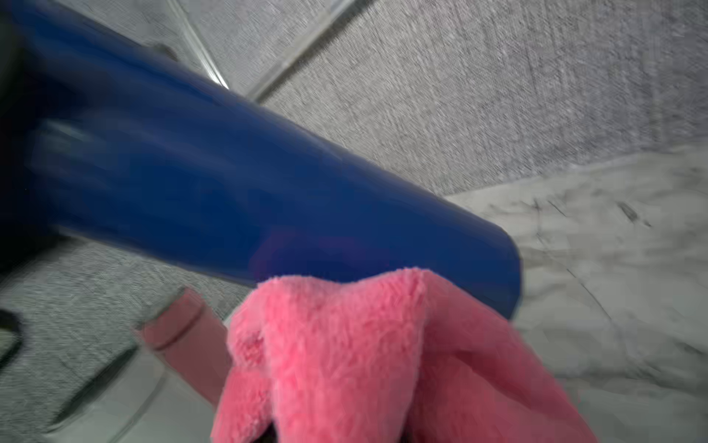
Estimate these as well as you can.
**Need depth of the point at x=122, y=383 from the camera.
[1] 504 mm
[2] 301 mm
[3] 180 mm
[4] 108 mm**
3

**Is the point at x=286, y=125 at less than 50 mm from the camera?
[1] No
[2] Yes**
1

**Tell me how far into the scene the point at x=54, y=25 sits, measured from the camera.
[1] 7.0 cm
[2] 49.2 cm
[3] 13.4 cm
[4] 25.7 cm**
1

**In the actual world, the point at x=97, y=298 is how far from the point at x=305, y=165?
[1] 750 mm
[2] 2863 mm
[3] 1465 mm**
1

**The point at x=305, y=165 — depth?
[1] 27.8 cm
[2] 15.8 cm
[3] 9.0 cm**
3

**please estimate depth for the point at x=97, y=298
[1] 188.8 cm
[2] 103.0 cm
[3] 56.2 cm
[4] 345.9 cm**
3

